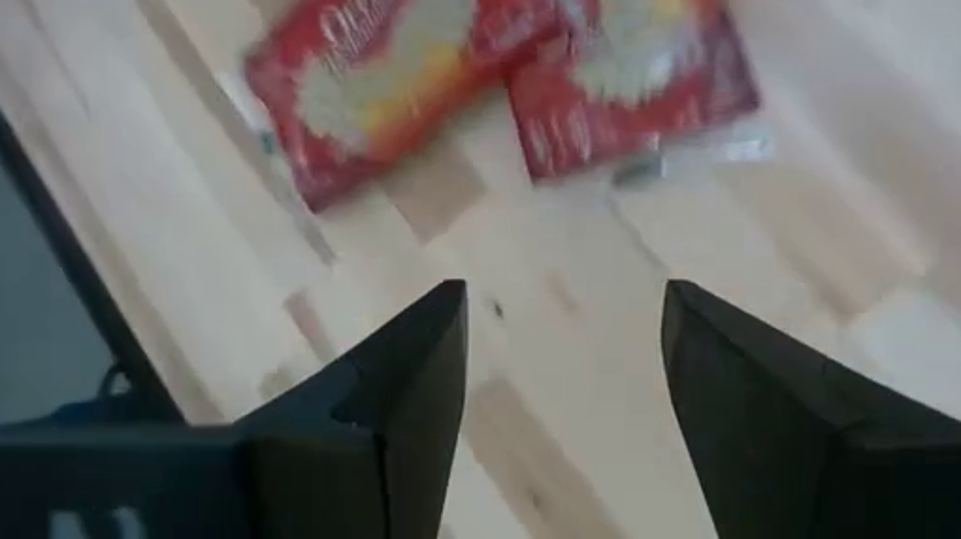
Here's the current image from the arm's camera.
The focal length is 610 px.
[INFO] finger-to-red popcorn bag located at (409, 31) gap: 22.9 centimetres
